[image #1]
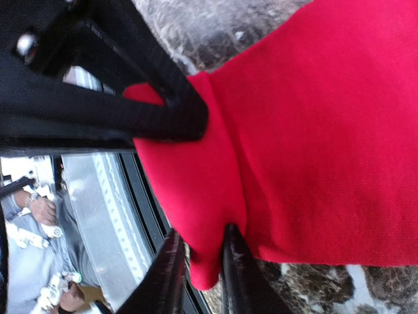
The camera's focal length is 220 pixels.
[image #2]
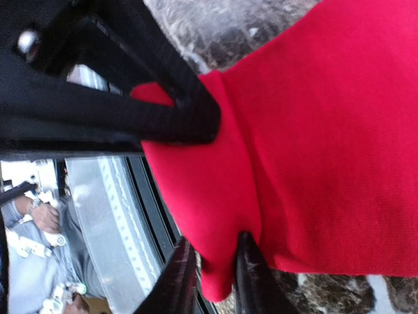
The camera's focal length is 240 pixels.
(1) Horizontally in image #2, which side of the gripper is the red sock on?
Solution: right
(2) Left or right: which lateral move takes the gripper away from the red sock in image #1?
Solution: left
